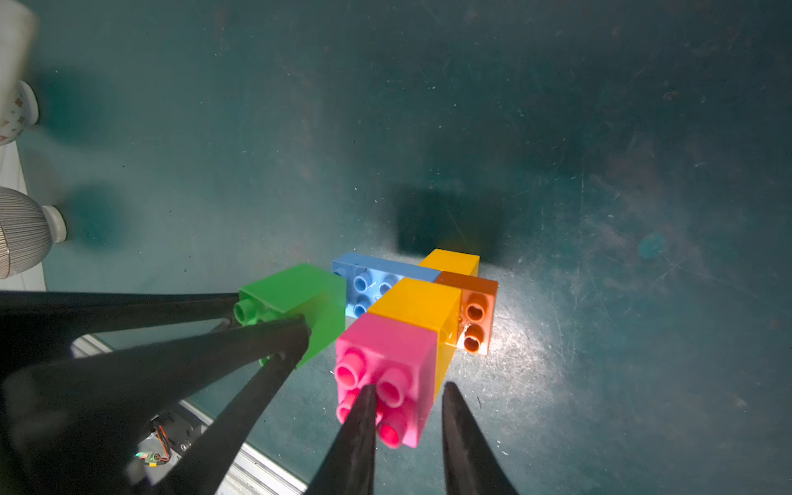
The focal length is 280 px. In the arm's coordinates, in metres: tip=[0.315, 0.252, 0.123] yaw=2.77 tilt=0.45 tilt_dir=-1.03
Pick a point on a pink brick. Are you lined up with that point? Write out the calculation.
Pink brick: pixel (388, 338)
Where the gripper would land: (401, 402)
Gap right in the picture ≈ -0.006 m
Gap up in the picture ≈ 0.020 m
Picture right, in the arm's axes = (cos(yaw), sin(yaw)) = (cos(2.77), sin(2.77)) = (-0.932, 0.363)
Picture up, in the arm's axes = (-sin(yaw), cos(yaw)) = (-0.363, -0.932)
Move = gap right * picture right + gap up * picture up = -0.006 * (-0.932, 0.363) + 0.020 * (-0.363, -0.932) = (-0.002, -0.021) m
New position = tip + move = (0.315, 0.252) + (-0.002, -0.021) = (0.313, 0.231) m
Length of the move = sqrt((-0.002)^2 + (-0.021)^2) = 0.021 m
Lined up (within 0.02 m)? 0.021 >= 0.02, so no
